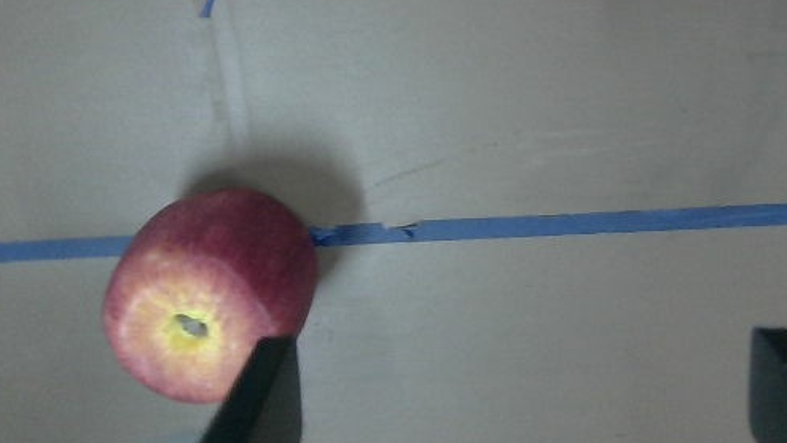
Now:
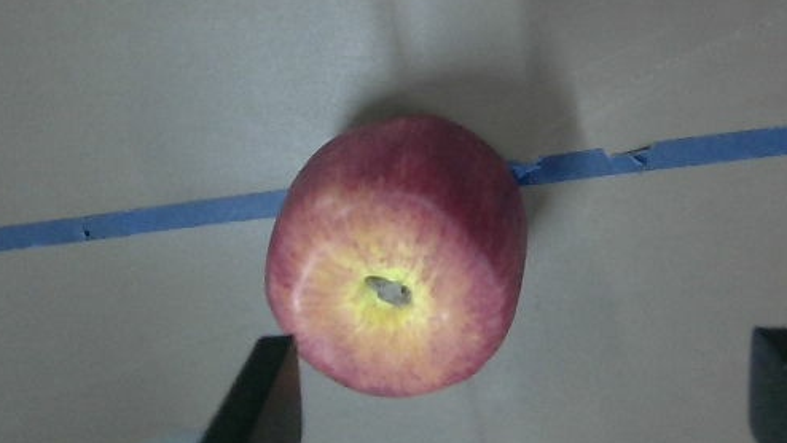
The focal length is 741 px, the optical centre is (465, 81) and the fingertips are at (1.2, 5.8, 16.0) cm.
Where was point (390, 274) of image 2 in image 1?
[192, 314]
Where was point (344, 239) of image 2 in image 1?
[159, 287]
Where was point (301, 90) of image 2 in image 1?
[154, 160]
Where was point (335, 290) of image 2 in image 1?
[151, 323]
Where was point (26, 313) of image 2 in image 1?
out of view
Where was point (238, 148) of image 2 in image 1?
[100, 200]
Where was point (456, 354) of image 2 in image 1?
[238, 374]
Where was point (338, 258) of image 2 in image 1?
[154, 301]
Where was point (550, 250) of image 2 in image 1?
[341, 297]
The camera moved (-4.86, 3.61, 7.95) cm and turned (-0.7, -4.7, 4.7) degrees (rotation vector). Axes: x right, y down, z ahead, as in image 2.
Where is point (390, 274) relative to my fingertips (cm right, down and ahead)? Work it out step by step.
Match in image 1: (192, 314)
Lens distortion: small
Corrected for the turn = (192, 314) rotated by (0.7, 4.7, -4.7) degrees = (279, 317)
Disparity in x = 279 - 390 = -111 px
Pixels from centre = 279 - 465 = -186 px
Depth = (focal length × move right - pixels from centre × move ahead) / disparity = (741 × (-4.86) - (-186) × 7.95) / (-111) = (-3601.26 - (-1478.7)) / (-111) = -2122.56 / (-111) = 19.1 cm
Right of the camera = (x - centre x) × depth / focal length = (390 - 465) × 19.1 / 741 = -1.9 cm
Down from the camera = (y - centre y) × depth / focal length = (274 - 81) × 19.1 / 741 = 5.0 cm
From the fingertips = (right, down, depth) - fingertips = (-1.9, 5.0, 19.1) - (1.2, 5.8, 16.0) = (-3.1, -0.8, 3.1) cm
Would closing now pinch that exact spot? no
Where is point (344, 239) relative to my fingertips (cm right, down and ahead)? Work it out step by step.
Match in image 1: (159, 287)
Lens distortion: small
Corrected for the turn = (159, 287) rotated by (0.7, 4.7, -4.7) degrees = (246, 293)
Disparity in x = 246 - 344 = -98 px
Pixels from centre = 246 - 465 = -219 px
Depth = (focal length × move right - pixels from centre × move ahead) / disparity = (741 × (-4.86) - (-219) × 7.95) / (-98) = (-3601.26 - (-1741.05)) / (-98) = -1860.21 / (-98) = 19.0 cm
Right of the camera = (x - centre x) × depth / focal length = (344 - 465) × 19.0 / 741 = -3.1 cm
Down from the camera = (y - centre y) × depth / focal length = (239 - 81) × 19.0 / 741 = 4.1 cm
From the fingertips = (right, down, depth) - fingertips = (-3.1, 4.1, 19.0) - (1.2, 5.8, 16.0) = (-4.3, -1.7, 3.0) cm
Would closing now pinch that exact spot? no
